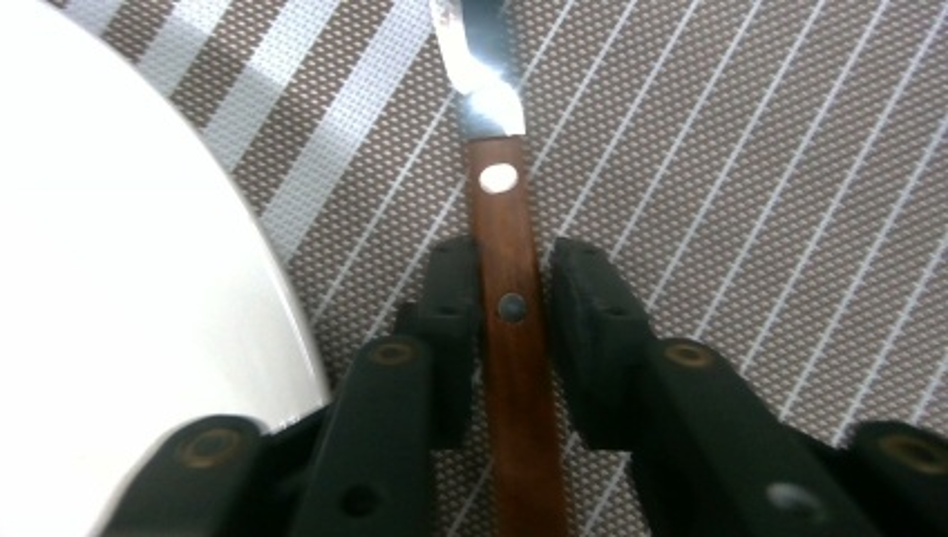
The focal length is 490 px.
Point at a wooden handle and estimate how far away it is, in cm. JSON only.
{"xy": [517, 388], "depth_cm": 9.0}
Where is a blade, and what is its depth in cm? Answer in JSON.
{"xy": [468, 23], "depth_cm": 9.7}
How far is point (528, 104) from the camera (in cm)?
11.4
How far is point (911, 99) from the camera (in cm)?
11.3
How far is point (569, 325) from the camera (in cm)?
8.2
